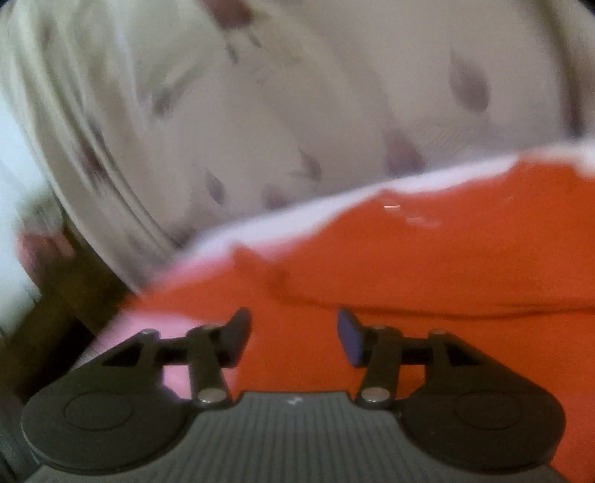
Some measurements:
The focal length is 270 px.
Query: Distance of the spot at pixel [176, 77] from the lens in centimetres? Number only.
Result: 41
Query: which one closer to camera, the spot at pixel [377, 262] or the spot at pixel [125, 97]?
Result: spot at pixel [377, 262]
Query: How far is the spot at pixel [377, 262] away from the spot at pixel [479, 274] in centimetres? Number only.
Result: 10
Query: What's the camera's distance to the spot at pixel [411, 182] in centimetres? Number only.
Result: 35
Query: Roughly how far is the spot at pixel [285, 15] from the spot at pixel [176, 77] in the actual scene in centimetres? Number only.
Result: 25
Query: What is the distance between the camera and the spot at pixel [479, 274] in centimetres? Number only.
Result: 17
